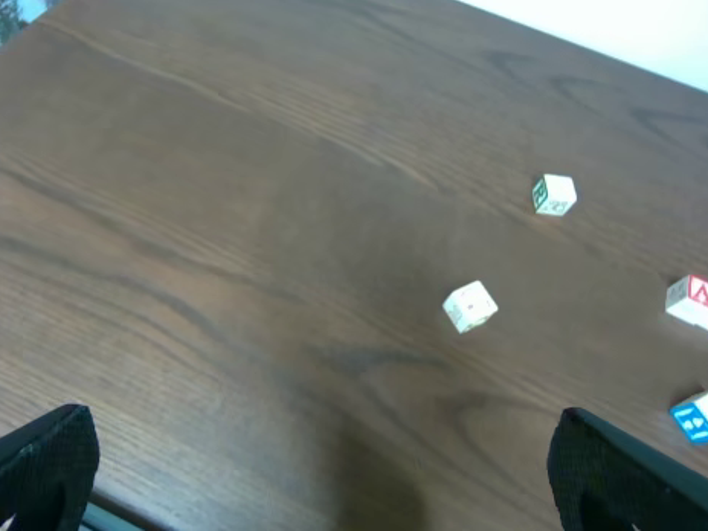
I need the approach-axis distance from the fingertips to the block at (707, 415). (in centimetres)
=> Around 22.9 cm forward.
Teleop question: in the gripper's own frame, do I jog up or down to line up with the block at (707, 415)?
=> To aim directly at the block at (707, 415), the end effector must shift, in its own frame, down.
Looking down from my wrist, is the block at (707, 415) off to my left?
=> No
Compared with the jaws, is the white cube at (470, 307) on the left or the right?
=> Right, that's it.
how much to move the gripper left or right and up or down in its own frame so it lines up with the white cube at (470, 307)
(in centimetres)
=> Move the gripper 12.9 cm right and 15.4 cm down.
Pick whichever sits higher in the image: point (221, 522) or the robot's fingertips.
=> The robot's fingertips are higher in the image.
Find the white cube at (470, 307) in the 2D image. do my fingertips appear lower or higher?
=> In the 2D image, the fingertips appear lower than the white cube at (470, 307).
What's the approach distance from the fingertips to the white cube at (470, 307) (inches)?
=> Approx. 11.5 in.
